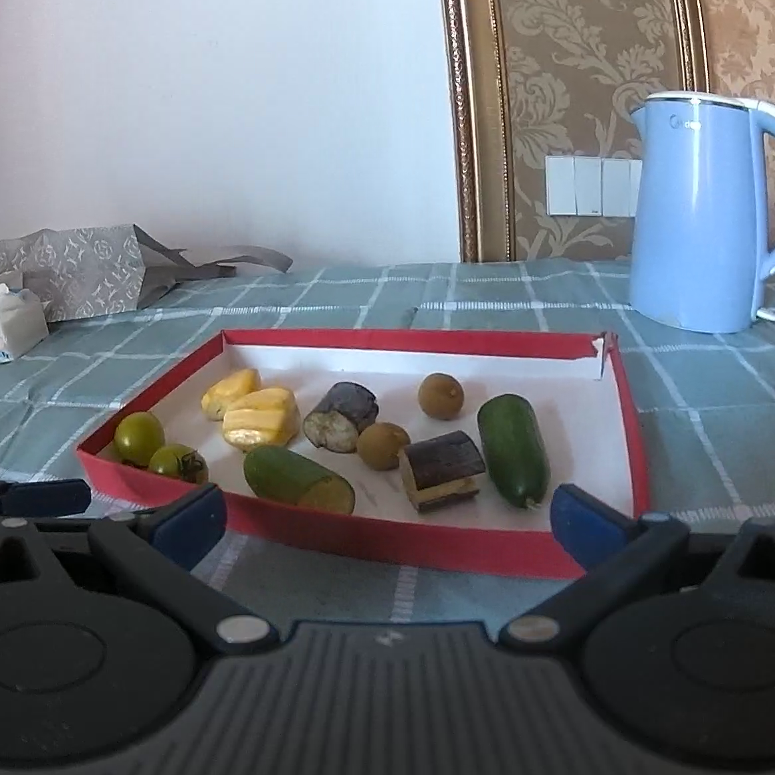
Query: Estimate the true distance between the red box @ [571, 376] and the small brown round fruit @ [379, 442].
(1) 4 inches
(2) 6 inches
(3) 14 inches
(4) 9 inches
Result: (2)
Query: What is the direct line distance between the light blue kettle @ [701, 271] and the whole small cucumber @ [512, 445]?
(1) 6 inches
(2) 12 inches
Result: (2)
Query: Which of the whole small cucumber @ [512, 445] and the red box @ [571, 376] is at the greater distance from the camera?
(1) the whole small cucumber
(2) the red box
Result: (2)
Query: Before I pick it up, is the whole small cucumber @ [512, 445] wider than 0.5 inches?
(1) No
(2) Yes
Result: (2)
